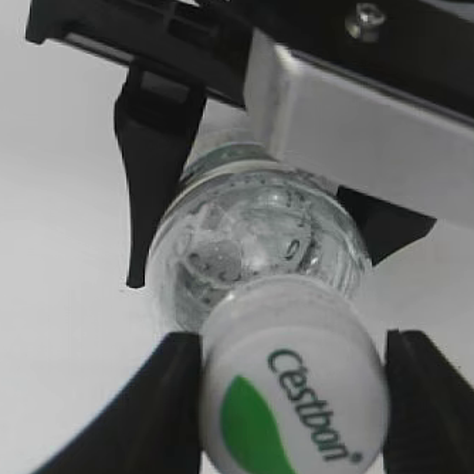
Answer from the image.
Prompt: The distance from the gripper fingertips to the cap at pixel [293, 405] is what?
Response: 1.6 centimeters

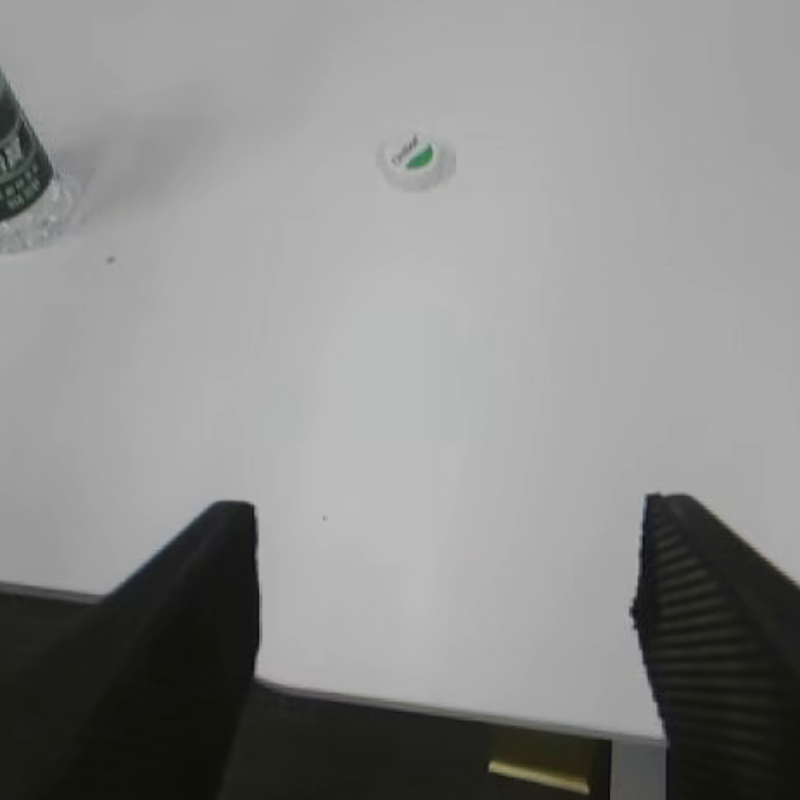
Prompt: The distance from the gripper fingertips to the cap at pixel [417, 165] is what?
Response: 31.3 centimeters

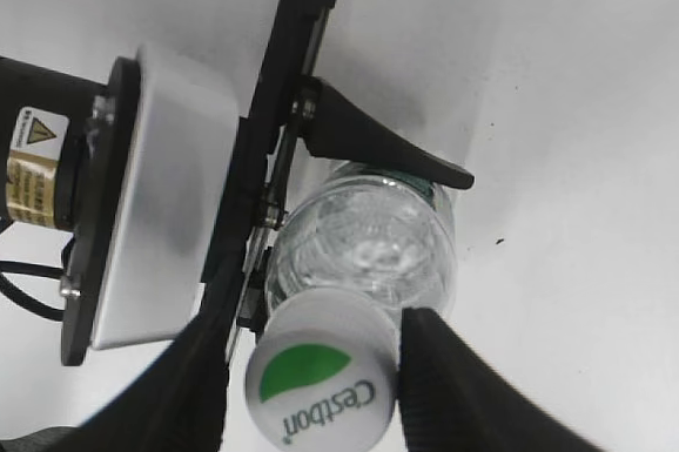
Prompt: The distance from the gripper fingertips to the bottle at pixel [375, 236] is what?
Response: 5.7 centimeters

